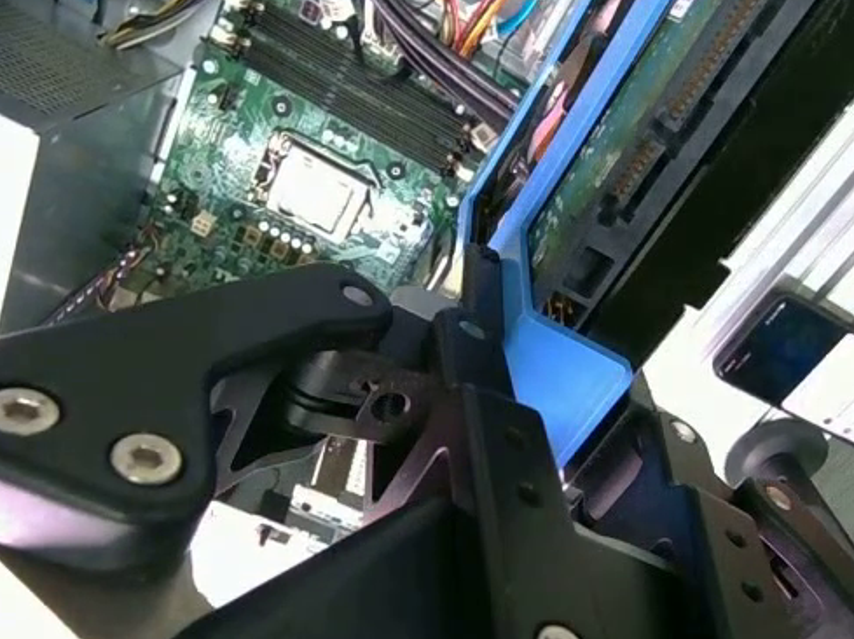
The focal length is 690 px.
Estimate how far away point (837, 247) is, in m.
0.46
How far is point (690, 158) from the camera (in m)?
0.12
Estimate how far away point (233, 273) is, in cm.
45.5
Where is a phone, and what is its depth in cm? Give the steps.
Pixel: (795, 358)
Edges: (802, 418), (853, 330)
Span in the image = sqrt((853 - 802)^2 + (418 - 330)^2) = 102 px
Physical span: about 7.6 cm
Depth = focal length * physical span / span in the image = 690 * 7.6 / 102 = 51.4 cm
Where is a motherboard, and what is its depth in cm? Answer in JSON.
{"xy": [313, 154], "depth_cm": 40.8}
